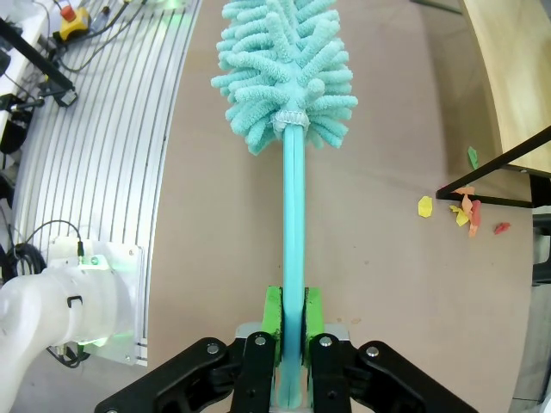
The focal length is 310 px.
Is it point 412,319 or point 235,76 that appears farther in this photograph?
point 412,319

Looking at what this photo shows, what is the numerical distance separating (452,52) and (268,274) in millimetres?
438

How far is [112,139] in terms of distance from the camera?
62.5 cm

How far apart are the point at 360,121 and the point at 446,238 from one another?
0.192 metres

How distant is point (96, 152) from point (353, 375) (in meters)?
0.698

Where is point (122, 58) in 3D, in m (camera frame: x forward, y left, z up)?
(0.647, 0.352, 0.382)

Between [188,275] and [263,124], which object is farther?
[188,275]

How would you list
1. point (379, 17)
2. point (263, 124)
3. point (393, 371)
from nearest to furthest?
1. point (393, 371)
2. point (263, 124)
3. point (379, 17)

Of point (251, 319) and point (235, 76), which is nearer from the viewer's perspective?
point (235, 76)

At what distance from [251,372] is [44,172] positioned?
79.0 cm

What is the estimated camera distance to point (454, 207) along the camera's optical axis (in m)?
0.355

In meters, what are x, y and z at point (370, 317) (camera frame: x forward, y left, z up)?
(0.360, -0.127, -0.126)

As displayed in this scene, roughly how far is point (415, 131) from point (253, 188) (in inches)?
9.20

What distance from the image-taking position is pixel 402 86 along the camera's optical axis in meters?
0.394

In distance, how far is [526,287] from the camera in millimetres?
318

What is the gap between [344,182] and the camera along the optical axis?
1.287 feet

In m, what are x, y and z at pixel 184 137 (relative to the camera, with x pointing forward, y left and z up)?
(0.452, 0.124, 0.116)

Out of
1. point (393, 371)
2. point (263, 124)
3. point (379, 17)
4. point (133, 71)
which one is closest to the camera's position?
point (393, 371)

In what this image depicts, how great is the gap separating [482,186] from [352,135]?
19.4cm

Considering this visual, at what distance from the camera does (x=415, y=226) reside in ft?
1.199

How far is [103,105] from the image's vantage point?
0.638 m

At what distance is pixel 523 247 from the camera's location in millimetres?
328

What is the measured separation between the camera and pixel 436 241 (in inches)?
14.06
